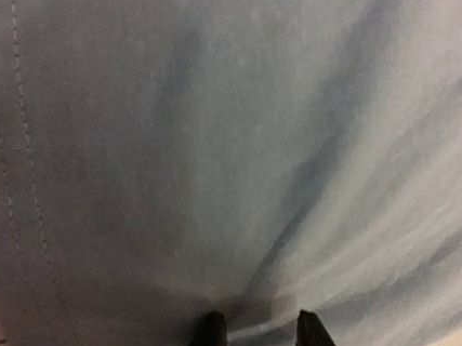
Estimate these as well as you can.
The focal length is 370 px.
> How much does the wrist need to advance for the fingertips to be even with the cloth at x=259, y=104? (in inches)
0.6 in
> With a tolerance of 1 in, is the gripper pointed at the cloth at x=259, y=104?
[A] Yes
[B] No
B
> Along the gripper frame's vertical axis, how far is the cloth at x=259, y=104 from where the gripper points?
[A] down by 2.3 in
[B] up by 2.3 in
B
